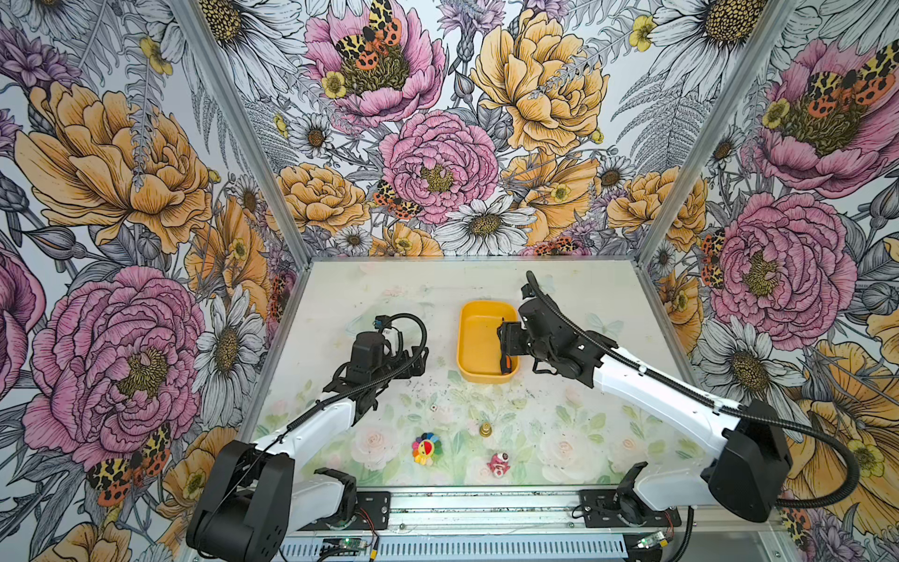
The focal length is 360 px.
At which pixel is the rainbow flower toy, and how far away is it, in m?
(427, 448), 0.825 m
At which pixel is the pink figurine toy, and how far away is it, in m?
(499, 466), 0.774 m
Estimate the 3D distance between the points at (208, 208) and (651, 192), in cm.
118.8
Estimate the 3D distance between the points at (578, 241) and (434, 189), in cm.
53.1
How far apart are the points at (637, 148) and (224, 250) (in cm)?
110.5
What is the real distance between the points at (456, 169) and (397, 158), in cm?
17.0
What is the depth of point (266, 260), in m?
1.048
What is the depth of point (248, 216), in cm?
95.4
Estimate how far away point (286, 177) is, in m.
1.034
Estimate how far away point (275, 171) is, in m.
1.016
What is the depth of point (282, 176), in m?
1.034
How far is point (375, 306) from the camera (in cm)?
110.6
